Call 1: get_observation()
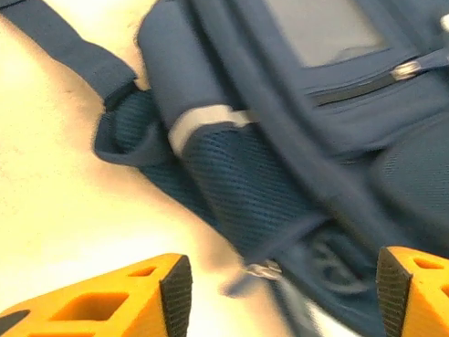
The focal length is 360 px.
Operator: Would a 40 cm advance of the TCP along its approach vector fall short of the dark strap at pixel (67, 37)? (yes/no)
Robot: no
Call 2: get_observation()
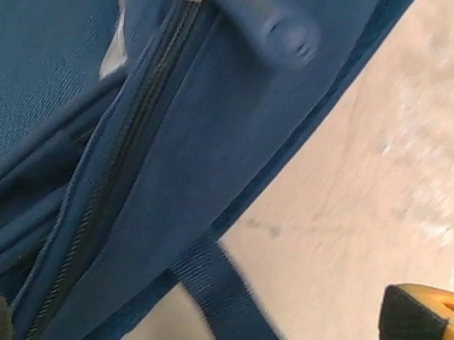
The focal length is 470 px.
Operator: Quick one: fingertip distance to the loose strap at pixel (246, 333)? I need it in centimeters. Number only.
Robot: 8.6
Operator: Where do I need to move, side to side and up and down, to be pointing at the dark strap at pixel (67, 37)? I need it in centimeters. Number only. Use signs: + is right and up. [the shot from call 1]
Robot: (-13.6, +2.9)
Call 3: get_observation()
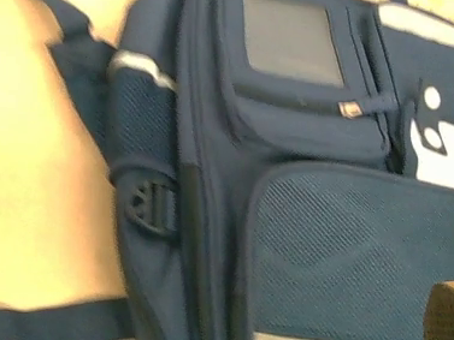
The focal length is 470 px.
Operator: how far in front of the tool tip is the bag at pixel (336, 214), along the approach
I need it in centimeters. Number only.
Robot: 15.4
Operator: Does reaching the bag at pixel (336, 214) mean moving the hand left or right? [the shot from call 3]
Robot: right
